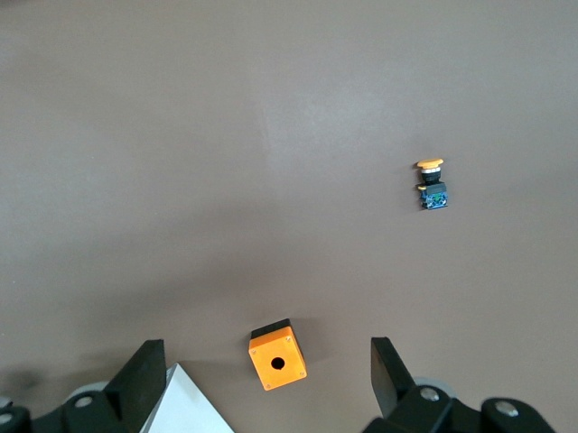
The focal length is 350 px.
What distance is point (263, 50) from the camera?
0.535m

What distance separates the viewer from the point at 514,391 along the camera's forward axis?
646 millimetres

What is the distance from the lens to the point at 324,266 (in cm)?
59.5

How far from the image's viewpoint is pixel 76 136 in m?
0.545

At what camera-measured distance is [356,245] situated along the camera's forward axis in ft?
1.939

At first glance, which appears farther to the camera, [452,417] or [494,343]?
[494,343]

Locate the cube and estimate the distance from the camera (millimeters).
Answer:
(276, 361), 562 millimeters

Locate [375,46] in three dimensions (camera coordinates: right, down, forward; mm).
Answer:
(131, -267, 540)

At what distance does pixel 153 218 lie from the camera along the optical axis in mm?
570

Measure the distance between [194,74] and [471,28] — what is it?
438 millimetres

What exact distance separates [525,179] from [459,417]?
607 mm

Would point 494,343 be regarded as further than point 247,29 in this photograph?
Yes

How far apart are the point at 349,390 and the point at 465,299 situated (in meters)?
0.264

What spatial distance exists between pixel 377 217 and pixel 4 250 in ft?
2.029

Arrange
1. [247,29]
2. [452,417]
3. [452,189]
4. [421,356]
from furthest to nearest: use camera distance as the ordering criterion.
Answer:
1. [421,356]
2. [452,189]
3. [247,29]
4. [452,417]

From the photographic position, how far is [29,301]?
0.585 m

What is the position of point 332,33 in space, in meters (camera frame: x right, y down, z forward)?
(0.064, -0.284, 0.535)

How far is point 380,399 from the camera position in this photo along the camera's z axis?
0.131 meters
